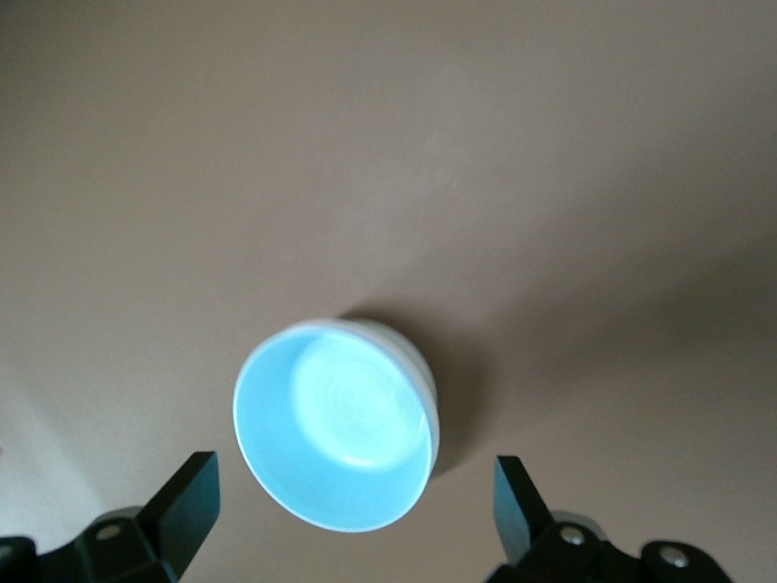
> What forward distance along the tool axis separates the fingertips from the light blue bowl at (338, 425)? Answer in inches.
5.5
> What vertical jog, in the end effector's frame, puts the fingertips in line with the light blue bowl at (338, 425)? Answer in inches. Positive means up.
-1.7
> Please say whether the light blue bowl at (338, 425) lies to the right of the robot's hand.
Nope.
